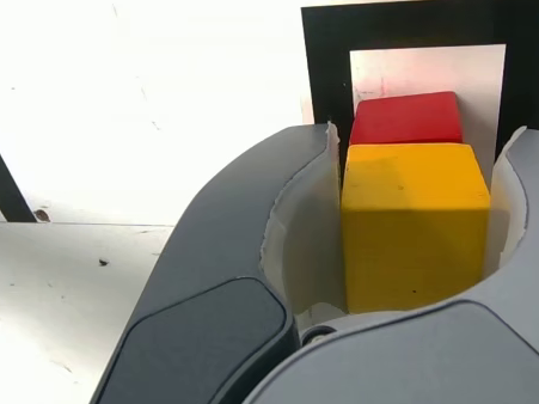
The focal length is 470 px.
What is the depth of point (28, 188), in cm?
25.2
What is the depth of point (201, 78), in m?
0.205
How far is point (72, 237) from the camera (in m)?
0.267
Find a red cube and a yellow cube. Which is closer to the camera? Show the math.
Red cube: at (427, 117), depth ~ 17.7 cm
Yellow cube: at (410, 255), depth ~ 12.4 cm
Comparison: 12.4 < 17.7
Closer: yellow cube
